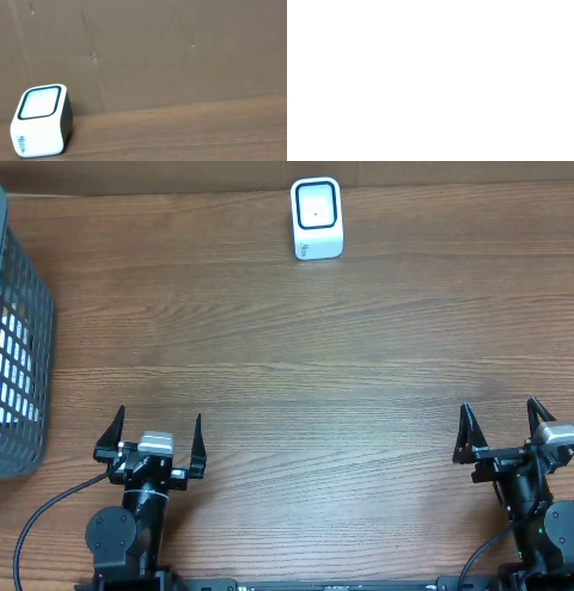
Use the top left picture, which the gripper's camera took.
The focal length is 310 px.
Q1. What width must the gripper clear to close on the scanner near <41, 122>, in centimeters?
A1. ~10.7 centimeters

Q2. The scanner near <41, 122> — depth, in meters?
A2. ~0.517 meters

